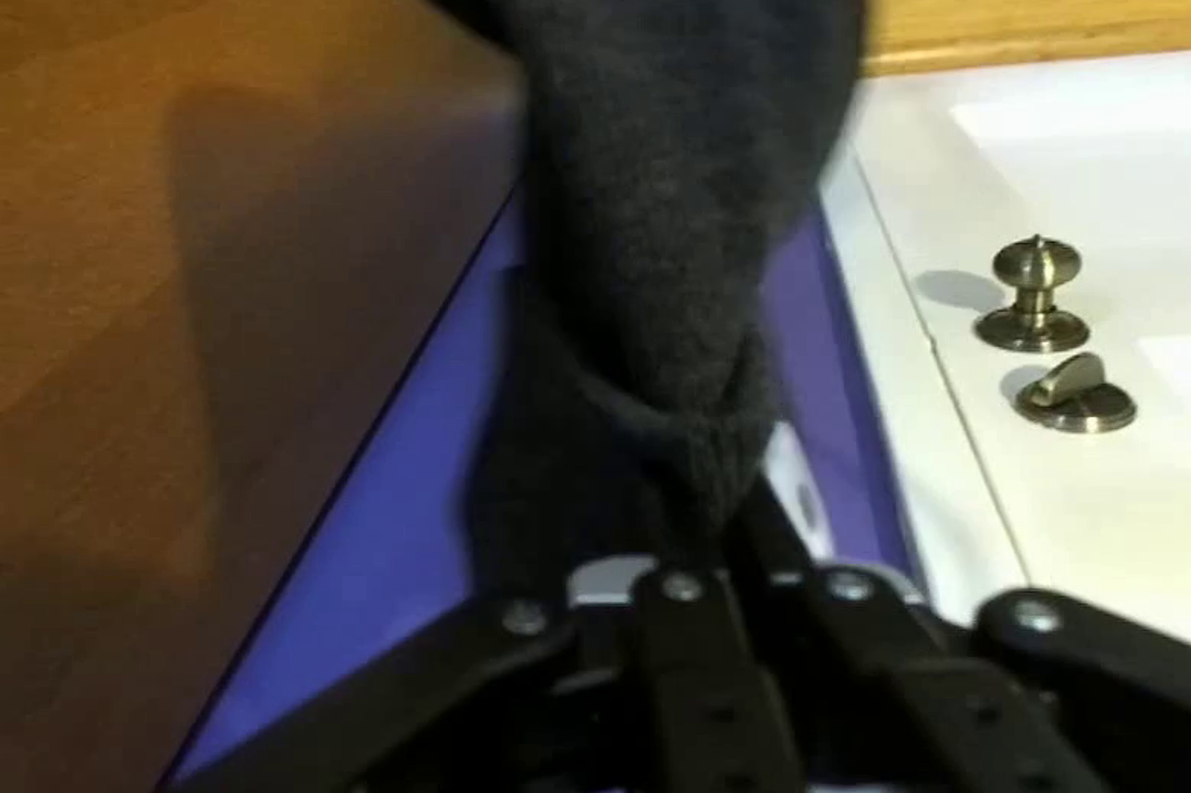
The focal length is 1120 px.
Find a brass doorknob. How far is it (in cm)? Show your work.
Pixel: (1029, 327)
Endpoints: (1032, 237), (1032, 352)
Apparent size = 352 - 237 = 115 px
Real size ≈ 7.3 cm
Distance = focal length · real size / apparent size = 1120 · 7.3 / 115 = 71.1 cm
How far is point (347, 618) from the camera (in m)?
0.549
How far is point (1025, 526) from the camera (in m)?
0.555
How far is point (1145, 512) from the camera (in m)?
0.556
